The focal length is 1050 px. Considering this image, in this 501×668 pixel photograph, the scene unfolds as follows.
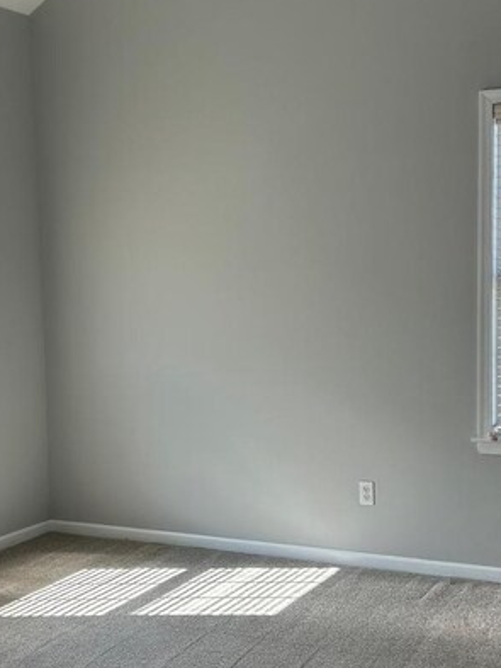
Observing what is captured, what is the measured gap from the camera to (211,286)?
5.31 metres

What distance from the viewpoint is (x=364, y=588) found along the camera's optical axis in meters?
4.71

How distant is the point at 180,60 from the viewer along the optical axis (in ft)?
17.4

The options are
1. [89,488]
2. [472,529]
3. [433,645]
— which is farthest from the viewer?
[89,488]

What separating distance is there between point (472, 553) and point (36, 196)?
2952 millimetres

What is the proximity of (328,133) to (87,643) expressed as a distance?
2.54 m

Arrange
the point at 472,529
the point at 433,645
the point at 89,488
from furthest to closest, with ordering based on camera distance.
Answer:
the point at 89,488 → the point at 472,529 → the point at 433,645

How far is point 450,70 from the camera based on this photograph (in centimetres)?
471

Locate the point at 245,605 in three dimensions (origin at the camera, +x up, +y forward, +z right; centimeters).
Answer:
(-118, 451, -2)

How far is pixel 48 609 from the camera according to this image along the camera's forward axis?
4521 mm

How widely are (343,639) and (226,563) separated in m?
1.18

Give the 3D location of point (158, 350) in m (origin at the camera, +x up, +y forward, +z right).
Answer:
(-0.09, 5.48, -0.48)

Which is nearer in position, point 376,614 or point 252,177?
point 376,614

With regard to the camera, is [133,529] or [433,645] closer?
[433,645]

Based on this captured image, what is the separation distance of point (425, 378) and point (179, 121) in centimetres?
180

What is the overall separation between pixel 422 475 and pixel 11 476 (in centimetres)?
220

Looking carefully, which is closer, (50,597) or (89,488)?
(50,597)

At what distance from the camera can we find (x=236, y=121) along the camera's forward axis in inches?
204

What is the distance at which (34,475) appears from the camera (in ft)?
18.9

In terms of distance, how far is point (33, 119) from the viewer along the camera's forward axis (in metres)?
5.72

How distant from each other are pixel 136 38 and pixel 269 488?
2.38 m

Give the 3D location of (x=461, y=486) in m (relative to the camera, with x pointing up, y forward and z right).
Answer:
(-0.70, 4.81, 0.96)

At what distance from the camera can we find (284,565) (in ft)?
16.7
